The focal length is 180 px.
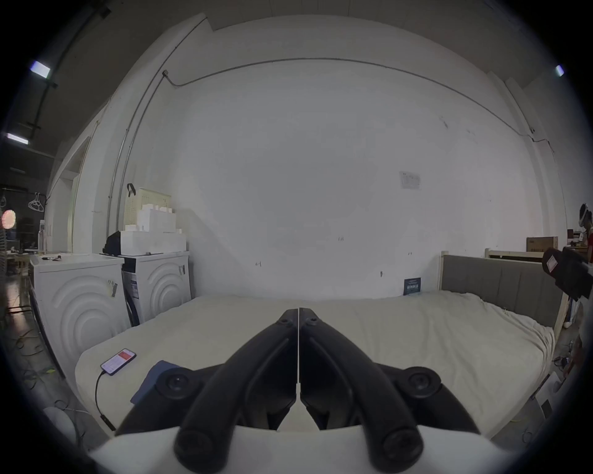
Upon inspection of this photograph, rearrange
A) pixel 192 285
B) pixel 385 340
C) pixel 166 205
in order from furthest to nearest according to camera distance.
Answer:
pixel 192 285
pixel 166 205
pixel 385 340

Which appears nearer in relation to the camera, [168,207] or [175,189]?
[168,207]

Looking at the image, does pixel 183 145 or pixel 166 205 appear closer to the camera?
pixel 166 205

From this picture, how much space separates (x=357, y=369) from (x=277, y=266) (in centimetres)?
132.3

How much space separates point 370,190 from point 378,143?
19.17 inches

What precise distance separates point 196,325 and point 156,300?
0.437 meters

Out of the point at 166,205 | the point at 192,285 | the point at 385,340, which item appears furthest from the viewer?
the point at 192,285

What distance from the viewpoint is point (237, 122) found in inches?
56.03

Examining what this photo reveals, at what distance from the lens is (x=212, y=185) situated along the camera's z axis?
142.2 cm

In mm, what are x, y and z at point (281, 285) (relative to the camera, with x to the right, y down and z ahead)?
(-121, 375, 1342)

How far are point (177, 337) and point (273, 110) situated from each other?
1892 millimetres

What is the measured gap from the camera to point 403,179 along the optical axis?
1306mm

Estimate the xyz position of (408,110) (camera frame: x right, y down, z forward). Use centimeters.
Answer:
(121.1, -138.1, 132.1)

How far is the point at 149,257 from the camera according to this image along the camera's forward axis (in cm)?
84.8

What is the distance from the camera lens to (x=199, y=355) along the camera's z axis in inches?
19.67

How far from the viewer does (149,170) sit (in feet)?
4.901

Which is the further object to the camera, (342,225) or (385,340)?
(342,225)

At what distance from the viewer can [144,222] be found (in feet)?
2.891

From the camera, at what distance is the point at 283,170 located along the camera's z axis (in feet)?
4.513

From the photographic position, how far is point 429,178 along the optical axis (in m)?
1.288

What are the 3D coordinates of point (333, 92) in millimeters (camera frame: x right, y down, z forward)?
(371, -1495, 1374)

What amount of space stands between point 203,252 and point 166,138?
4.977 feet

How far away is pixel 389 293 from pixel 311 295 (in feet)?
2.128
